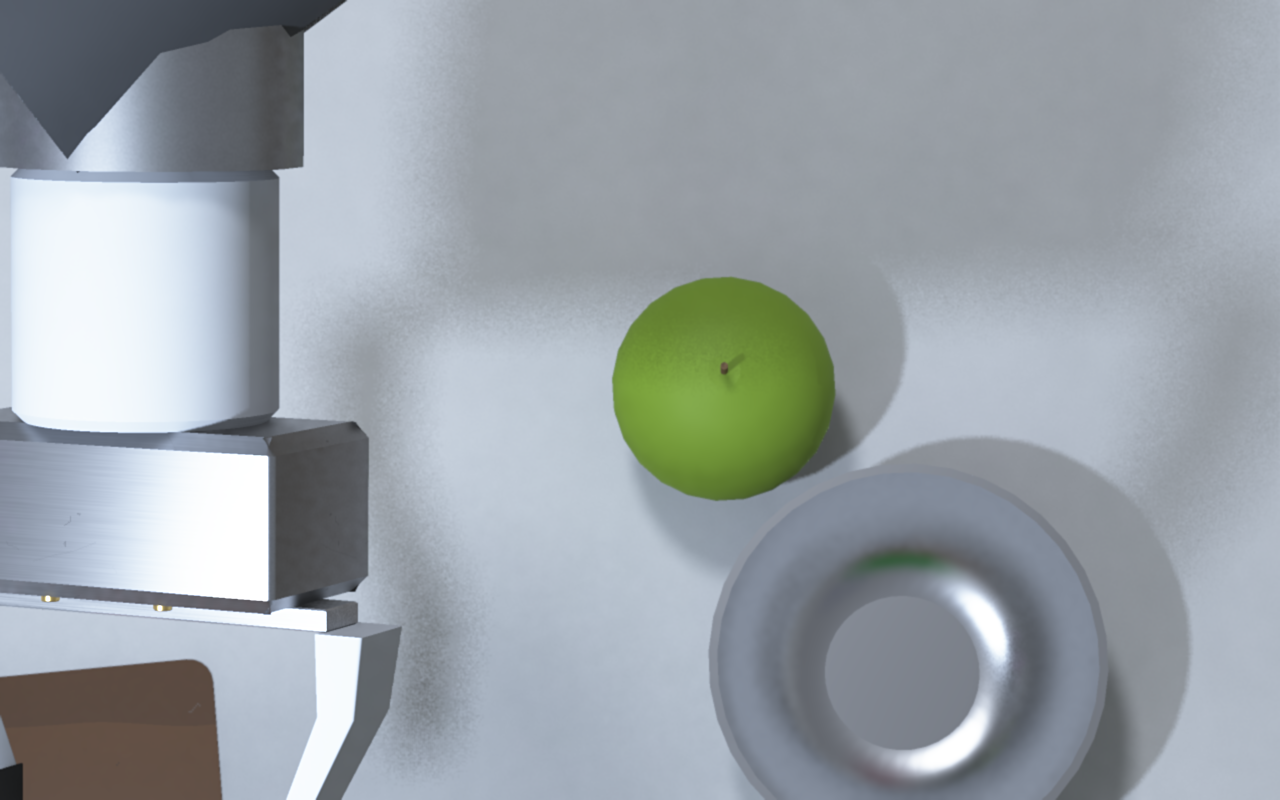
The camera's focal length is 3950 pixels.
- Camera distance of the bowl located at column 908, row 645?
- around 5 feet
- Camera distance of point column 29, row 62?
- around 3 feet
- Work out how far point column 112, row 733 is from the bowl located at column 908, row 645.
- around 1 foot
